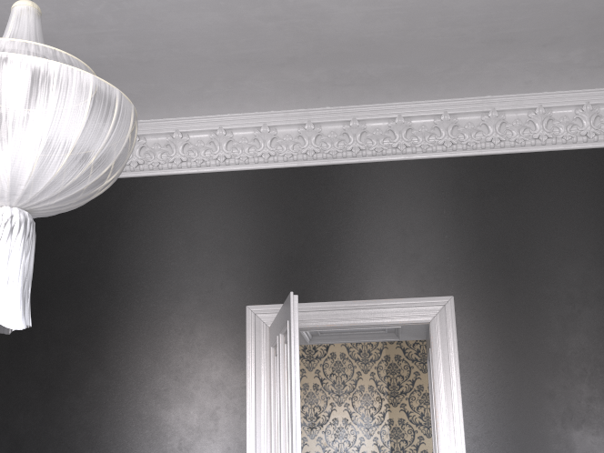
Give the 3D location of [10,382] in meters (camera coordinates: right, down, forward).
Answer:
(-1.99, 1.06, 5.52)

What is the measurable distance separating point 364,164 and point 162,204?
1.47m

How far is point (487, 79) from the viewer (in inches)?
211

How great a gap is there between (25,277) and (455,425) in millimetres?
3325

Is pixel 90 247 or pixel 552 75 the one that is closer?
pixel 552 75

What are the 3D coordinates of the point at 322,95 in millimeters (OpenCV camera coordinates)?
(141, -895, 5539)

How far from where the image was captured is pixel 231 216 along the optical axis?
5693 mm

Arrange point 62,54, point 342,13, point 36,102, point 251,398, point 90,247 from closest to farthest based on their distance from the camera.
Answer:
point 36,102 → point 62,54 → point 342,13 → point 251,398 → point 90,247

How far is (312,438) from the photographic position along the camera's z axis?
43.1ft

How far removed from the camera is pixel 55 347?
556 cm

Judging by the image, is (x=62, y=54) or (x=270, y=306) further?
(x=270, y=306)

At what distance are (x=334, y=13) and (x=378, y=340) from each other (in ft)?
8.19

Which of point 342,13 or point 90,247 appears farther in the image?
point 90,247

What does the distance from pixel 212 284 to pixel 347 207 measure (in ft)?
3.53

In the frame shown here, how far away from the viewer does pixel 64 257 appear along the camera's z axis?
5745 mm

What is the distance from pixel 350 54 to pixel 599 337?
241cm

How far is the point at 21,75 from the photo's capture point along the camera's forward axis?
7.66ft

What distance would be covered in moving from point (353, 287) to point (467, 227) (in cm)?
88

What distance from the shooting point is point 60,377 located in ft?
18.0

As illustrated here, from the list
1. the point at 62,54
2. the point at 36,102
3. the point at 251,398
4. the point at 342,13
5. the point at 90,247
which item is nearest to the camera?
the point at 36,102

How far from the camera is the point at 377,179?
565 centimetres

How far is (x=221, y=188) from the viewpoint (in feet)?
18.9

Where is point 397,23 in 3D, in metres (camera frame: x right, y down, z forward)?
(0.55, -1.18, 4.67)
